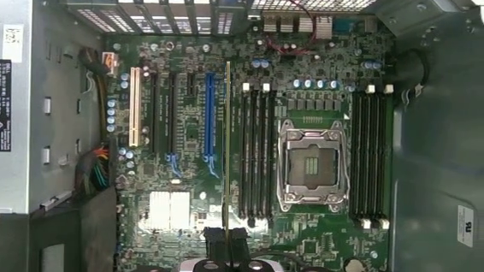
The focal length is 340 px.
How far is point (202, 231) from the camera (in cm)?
38.0
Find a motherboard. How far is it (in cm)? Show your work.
Location: (260, 126)
Opposite edges: (117, 150), (390, 150)
Apparent span = 390 − 117 = 273 px
Real span ≈ 30.7 cm
Distance from the camera = focal length × real span ÷ apparent span = 340 × 30.7 ÷ 273 = 38.2 cm
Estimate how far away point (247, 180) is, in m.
0.38
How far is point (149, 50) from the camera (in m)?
0.38
